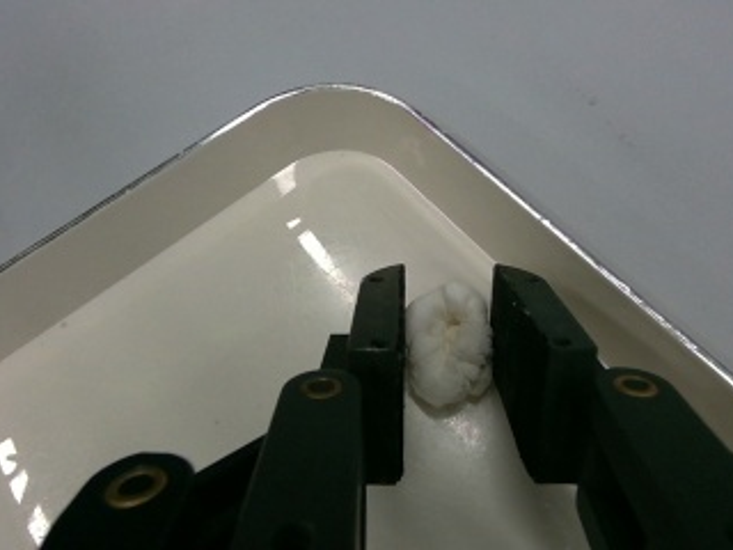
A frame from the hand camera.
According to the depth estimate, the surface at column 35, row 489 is 11.3 cm from the camera.
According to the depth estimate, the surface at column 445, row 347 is 9.0 cm from the camera.
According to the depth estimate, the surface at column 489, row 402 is 9.4 cm from the camera.
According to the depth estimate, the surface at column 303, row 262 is 12.9 cm from the camera.
